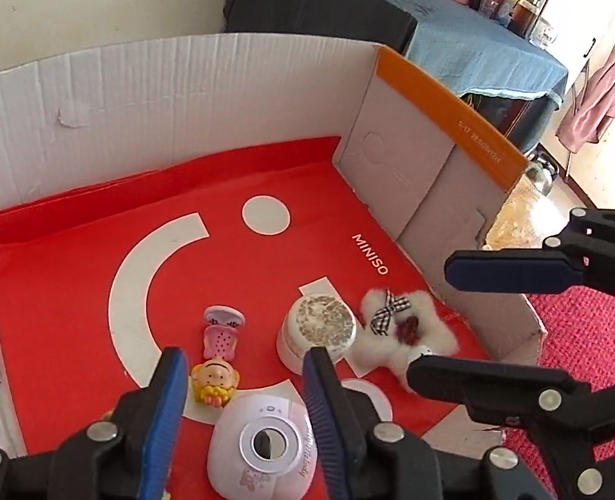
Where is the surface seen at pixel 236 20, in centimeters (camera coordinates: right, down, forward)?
(-19.7, -72.4, 108.2)

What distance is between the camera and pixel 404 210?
0.894 ft

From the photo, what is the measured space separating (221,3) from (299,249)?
1.17 m

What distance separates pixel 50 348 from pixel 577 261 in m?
0.24

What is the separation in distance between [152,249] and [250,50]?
128mm

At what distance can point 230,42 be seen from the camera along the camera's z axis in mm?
190

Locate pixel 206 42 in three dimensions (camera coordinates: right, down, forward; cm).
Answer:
(-4.9, -11.0, 18.2)

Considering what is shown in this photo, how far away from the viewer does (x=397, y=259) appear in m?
0.27

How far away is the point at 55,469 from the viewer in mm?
55

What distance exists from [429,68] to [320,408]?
873 millimetres

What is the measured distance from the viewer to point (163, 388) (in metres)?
0.09

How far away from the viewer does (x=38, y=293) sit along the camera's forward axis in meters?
0.17

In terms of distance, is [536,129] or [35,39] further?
[536,129]

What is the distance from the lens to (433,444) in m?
0.18

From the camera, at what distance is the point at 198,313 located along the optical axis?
0.20 m

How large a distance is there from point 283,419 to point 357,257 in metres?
0.13

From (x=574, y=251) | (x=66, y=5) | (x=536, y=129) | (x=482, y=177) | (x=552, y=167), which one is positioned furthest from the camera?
(x=552, y=167)

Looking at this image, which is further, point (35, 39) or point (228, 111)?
point (35, 39)

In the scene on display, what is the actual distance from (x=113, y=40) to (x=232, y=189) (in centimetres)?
104.9

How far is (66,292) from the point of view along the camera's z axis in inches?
7.17

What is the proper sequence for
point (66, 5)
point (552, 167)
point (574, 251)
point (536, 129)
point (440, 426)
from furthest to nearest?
point (552, 167) > point (536, 129) > point (66, 5) > point (440, 426) > point (574, 251)

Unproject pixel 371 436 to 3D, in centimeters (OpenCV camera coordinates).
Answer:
(1.5, 4.0, 7.8)

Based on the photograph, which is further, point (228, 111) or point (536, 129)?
point (536, 129)
